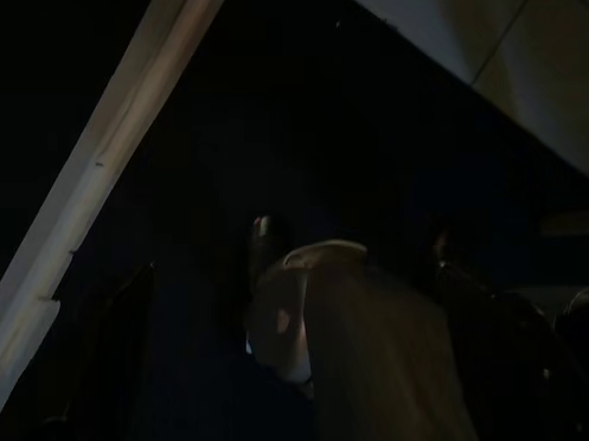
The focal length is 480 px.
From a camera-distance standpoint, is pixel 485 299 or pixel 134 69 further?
pixel 134 69

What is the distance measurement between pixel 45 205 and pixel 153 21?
0.785 ft

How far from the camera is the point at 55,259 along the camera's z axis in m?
0.537

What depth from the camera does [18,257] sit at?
0.526 meters

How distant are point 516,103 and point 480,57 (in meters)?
0.081

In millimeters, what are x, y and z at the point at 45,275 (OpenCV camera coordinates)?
(-284, 63, 536)

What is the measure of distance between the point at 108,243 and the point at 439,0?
0.509m

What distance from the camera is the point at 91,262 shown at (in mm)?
550

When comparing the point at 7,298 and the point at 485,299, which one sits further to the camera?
the point at 7,298

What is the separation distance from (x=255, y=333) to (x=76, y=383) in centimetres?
31.7

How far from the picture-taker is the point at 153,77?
546 millimetres

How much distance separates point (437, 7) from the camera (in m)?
0.626

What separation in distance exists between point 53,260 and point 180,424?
268mm

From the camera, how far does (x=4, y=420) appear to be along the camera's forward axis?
6.3 cm

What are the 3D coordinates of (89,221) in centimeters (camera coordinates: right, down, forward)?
(-23.7, 0.1, 54.5)

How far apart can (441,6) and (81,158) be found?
1.580 feet

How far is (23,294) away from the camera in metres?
0.531

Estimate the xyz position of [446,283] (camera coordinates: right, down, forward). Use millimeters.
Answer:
(32, 13, 104)

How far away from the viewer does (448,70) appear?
2.102 ft

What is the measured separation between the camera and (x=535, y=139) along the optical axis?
0.682 meters
